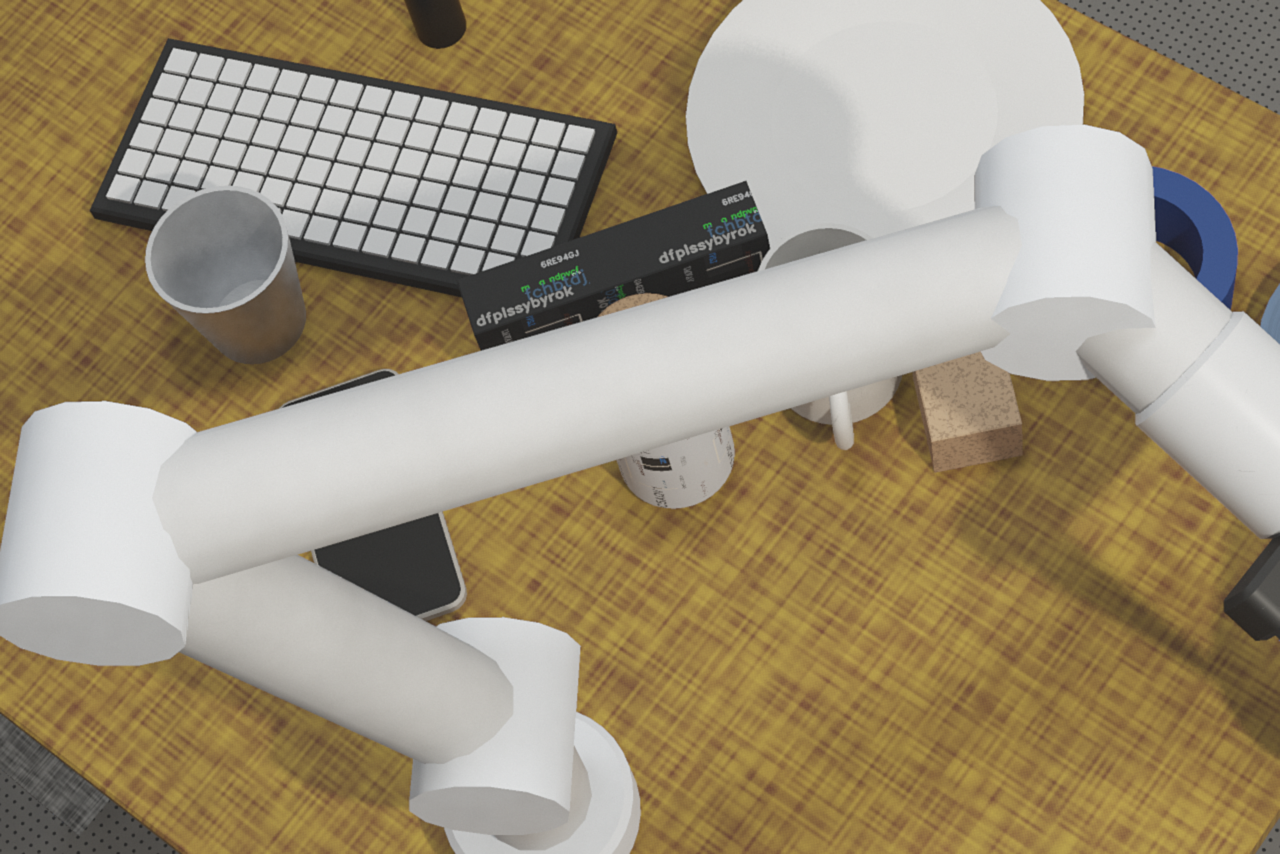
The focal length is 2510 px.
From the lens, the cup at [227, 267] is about 1.50 m away.
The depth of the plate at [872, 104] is 1.50 m.
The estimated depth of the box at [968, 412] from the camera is 1.36 m.
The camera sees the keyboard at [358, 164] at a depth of 1.52 m.
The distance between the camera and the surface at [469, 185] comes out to 1.50 m.
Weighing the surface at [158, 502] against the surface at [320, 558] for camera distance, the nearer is the surface at [158, 502].
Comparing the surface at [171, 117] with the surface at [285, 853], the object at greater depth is the surface at [171, 117].
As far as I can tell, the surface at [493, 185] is 1.50 m from the camera.
